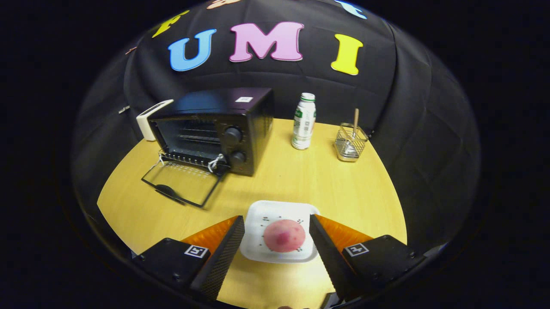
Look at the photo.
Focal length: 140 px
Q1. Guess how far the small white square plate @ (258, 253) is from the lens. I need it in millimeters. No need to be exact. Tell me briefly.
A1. The depth is 209 mm.

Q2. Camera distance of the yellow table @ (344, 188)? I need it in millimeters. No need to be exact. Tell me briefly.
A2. Roughly 336 mm from the viewpoint.

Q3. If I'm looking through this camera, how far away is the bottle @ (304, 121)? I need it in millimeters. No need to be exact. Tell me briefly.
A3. It's roughly 398 mm from the lens.

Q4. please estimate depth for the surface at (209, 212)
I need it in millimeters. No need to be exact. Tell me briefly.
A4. The surface at (209, 212) sits about 275 mm away.

